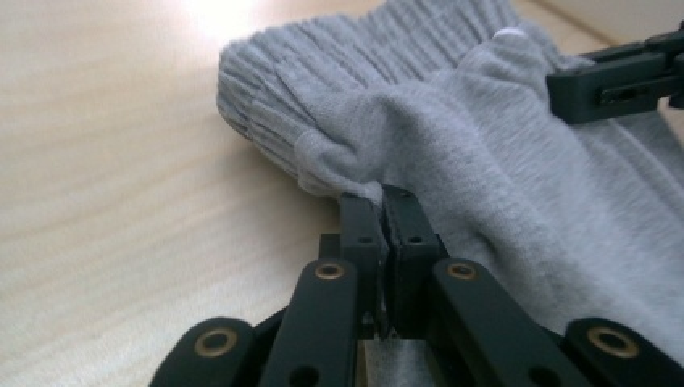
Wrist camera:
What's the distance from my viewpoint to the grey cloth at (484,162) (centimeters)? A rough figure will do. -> ~9 cm
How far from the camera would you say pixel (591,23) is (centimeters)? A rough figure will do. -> ~28 cm
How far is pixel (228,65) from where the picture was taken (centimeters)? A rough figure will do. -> ~11 cm
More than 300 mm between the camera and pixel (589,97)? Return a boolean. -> false
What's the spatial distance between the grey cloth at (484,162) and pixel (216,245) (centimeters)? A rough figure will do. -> ~10 cm
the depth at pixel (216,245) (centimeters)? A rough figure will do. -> ~13 cm
